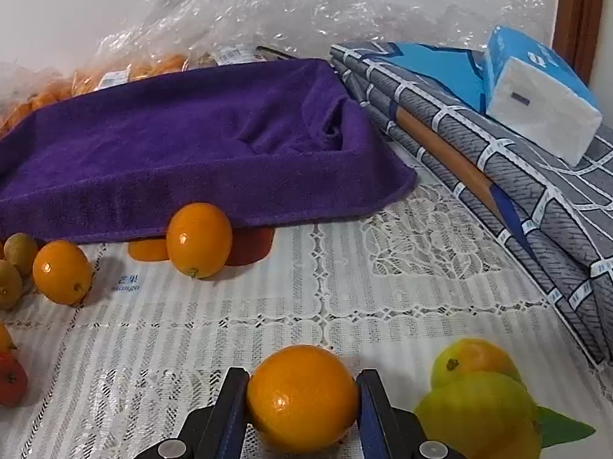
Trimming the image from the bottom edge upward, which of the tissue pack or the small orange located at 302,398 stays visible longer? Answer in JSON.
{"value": "the tissue pack"}
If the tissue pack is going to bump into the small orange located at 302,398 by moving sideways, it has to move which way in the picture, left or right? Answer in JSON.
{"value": "left"}
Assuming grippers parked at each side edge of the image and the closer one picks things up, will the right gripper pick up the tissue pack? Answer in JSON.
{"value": "yes"}
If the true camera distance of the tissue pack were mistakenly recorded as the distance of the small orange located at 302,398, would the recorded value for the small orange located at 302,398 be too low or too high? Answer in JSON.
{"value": "too high"}
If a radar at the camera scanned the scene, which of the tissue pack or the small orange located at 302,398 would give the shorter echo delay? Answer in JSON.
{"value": "the small orange"}
